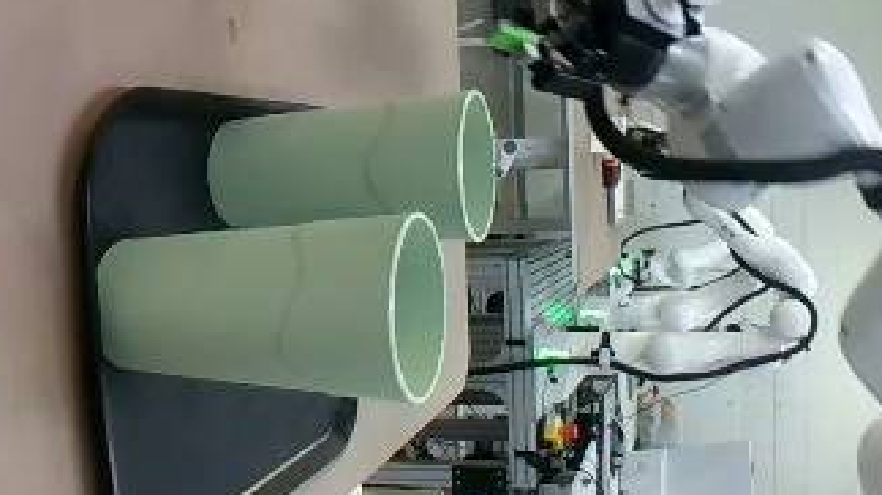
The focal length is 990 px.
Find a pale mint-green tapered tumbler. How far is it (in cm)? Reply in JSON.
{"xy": [333, 303], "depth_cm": 40.7}
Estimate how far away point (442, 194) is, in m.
0.522
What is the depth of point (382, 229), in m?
0.421
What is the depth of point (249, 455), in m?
0.602
